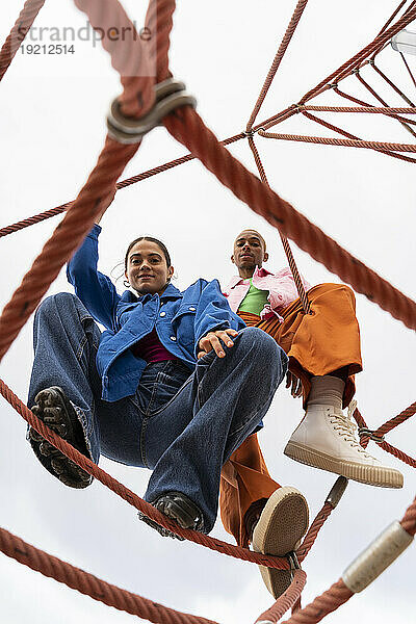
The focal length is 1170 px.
(1) How far away does the orange trousers near column 307, row 359 sit from the point where this was shot? Give it in feet.
Solution: 9.9
(2) Estimate how far from the lens the dark sneaker near column 63, row 429 is. Give it in feet.
Solution: 8.4
(3) I need to know which is nearer the camera, the spot at pixel column 113, row 447 or the spot at pixel column 104, row 2.
Solution: spot at pixel column 104, row 2
(4) What is the distance between the camera and the white sneaker near column 337, row 448? Give it in feet.
Solution: 9.5
(5) How far into the scene is the spot at pixel column 311, row 398, counting from the camera? Give it in feet.
Solution: 10.0
(6) How far is the dark sneaker near column 63, row 429 to the orange trousers near column 307, row 359? Give it in feet.
Solution: 2.4
(7) What's the distance to the spot at pixel column 93, row 341 from the camera position? Give it in feet.
Solution: 9.2
